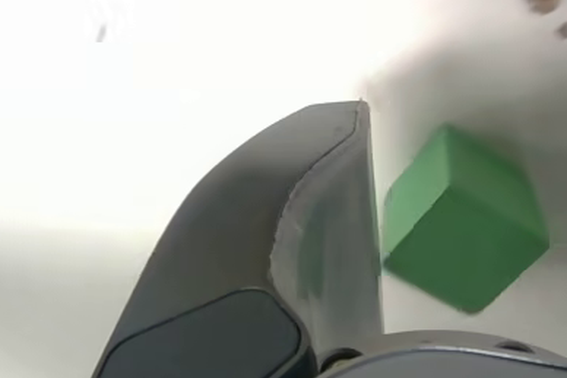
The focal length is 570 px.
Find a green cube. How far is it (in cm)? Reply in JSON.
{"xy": [465, 231], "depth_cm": 17.6}
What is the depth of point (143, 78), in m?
0.202
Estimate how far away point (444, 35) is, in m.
0.186
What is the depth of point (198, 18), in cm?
18.9
